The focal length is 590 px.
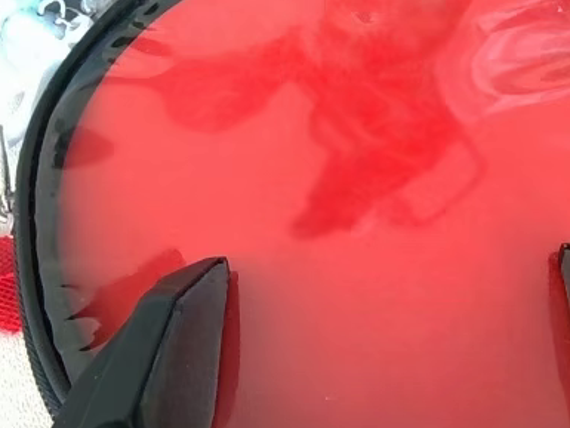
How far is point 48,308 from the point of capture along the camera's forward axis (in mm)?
129

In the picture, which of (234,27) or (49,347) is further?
(234,27)

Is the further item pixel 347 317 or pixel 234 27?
pixel 234 27

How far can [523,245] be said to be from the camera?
12.4 cm

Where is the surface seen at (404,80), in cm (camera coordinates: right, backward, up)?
(3.1, -15.0, 3.4)

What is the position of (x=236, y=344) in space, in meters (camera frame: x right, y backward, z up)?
(-0.010, -0.121, -0.027)

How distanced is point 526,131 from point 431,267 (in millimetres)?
44

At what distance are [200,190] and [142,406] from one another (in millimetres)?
69

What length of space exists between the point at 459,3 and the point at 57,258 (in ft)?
0.399

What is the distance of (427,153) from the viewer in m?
0.138

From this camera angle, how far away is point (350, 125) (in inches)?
5.71

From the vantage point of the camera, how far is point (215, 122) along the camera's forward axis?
0.496 ft

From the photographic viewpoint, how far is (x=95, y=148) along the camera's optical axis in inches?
5.91

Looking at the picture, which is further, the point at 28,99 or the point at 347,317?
the point at 28,99

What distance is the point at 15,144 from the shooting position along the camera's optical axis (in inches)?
6.55

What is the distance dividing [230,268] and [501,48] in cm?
9.0

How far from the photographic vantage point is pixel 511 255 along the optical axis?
123 millimetres

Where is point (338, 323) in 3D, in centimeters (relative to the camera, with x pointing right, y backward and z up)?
(1.1, -12.1, -2.3)

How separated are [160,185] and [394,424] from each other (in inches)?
3.03

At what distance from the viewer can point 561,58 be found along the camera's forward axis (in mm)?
145
